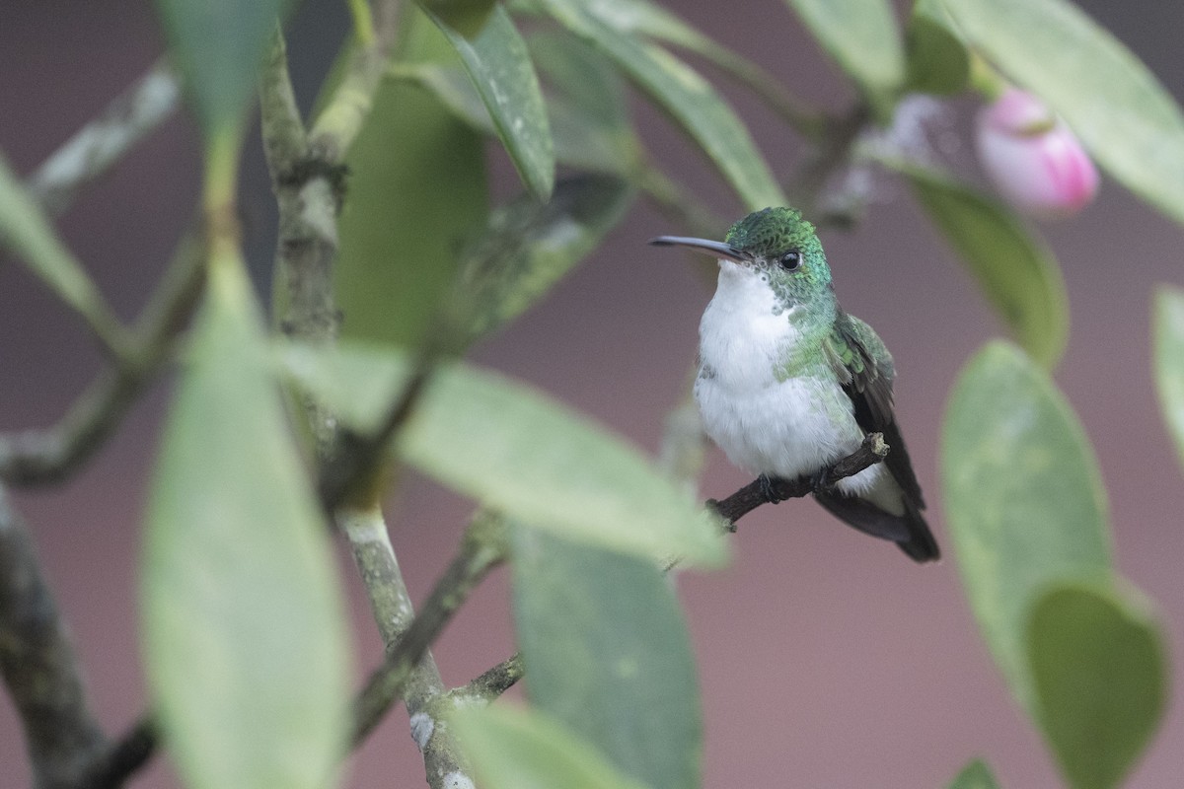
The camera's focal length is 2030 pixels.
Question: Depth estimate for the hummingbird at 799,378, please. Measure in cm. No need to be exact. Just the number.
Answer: 33

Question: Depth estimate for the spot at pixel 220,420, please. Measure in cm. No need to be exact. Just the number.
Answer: 18

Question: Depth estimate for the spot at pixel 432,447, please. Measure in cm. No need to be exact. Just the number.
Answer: 18

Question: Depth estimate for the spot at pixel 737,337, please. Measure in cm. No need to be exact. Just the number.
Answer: 34

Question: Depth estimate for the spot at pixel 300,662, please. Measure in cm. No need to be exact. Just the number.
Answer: 18

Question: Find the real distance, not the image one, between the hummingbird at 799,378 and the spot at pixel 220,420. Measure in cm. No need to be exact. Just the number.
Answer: 17

